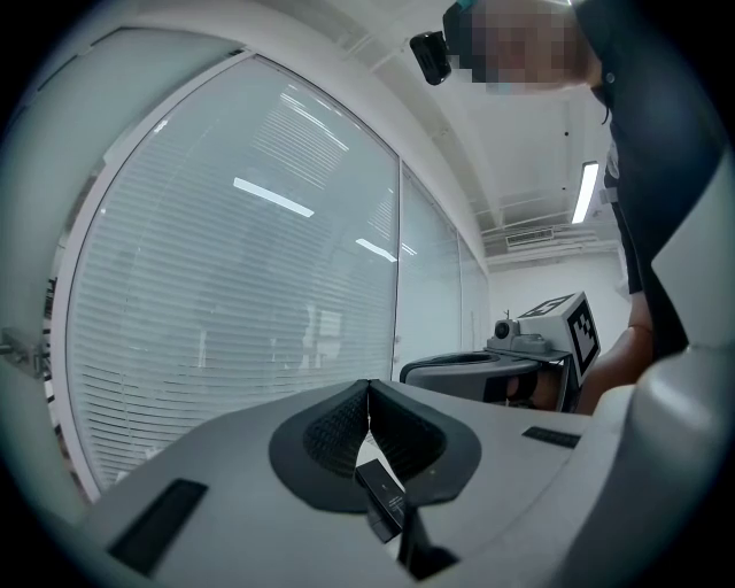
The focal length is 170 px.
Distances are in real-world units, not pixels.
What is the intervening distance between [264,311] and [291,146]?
566 millimetres

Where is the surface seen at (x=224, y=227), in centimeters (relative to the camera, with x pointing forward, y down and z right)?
(34.3, -17.2, -35.2)

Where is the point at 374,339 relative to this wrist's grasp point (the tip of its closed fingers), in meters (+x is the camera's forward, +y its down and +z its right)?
(0.580, 0.117, 0.023)

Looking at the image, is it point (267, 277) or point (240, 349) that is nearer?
point (240, 349)

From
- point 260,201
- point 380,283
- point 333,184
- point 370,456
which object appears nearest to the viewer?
point 260,201

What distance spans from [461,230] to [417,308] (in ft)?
4.68

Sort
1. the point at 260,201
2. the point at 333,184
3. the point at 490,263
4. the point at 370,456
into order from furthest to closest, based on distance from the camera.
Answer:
the point at 490,263, the point at 333,184, the point at 370,456, the point at 260,201

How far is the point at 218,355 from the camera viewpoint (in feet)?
1.06

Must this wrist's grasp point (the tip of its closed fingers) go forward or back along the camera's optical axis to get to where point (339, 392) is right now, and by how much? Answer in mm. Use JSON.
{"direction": "back", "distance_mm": 20}

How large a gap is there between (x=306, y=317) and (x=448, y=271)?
1.21 metres

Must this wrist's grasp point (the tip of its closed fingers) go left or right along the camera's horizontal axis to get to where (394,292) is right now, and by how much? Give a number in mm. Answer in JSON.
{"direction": "right", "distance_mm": 117}

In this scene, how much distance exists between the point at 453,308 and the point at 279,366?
1.31 m

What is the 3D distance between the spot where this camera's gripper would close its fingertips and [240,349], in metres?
0.41

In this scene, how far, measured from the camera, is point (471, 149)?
59.25 inches

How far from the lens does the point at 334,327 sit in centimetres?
56.4

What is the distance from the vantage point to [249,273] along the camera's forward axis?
390 mm

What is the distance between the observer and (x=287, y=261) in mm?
463

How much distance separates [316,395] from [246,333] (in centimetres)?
40.0

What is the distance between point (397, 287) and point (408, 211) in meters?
0.50

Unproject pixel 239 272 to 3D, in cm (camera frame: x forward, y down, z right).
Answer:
(37.2, -6.1, -31.5)

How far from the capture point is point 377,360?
69.0cm

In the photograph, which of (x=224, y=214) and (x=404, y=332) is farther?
(x=404, y=332)

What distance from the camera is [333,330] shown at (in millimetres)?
559

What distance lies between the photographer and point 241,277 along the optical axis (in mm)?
376

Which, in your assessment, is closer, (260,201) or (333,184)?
(260,201)

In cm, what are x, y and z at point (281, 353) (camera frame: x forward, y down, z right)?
(43.6, 15.2, -23.2)

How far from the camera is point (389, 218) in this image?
0.82 metres
